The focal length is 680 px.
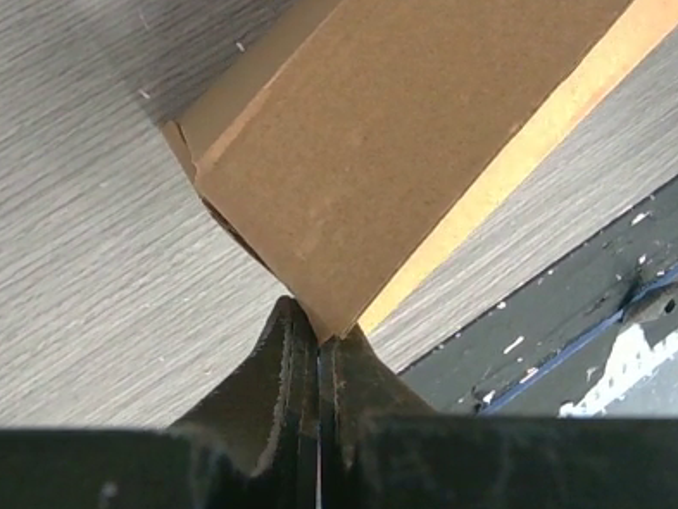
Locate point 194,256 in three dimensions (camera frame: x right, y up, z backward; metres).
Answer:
(-0.053, -0.001, -0.246)

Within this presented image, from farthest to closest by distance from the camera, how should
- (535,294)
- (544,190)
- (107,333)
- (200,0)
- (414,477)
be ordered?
(535,294), (544,190), (107,333), (200,0), (414,477)

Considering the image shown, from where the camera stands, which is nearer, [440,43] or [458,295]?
[440,43]

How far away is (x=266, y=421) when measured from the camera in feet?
0.26

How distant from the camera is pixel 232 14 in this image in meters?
0.21

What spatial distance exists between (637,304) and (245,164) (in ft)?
1.00

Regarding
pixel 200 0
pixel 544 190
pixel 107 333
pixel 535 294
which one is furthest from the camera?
pixel 535 294

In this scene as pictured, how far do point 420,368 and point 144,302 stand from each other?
142 mm

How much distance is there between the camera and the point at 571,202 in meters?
0.32

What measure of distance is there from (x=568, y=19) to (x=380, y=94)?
0.04 m

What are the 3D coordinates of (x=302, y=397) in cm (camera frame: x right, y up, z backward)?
(-0.5, -1.9, -8.9)

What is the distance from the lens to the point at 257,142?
133mm

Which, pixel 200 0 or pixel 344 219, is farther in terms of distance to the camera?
pixel 200 0

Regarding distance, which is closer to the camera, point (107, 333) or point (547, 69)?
point (547, 69)

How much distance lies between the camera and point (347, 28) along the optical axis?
137 mm

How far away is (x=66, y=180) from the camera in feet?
0.70

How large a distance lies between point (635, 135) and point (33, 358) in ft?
0.92

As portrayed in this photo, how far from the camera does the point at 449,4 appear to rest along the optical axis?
13.1 cm

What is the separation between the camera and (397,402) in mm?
87

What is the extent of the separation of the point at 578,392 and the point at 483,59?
31.3cm

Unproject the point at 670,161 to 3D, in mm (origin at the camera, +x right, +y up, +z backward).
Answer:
(169, 48, -344)

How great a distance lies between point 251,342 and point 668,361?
286 mm

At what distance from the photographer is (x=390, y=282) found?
0.12m
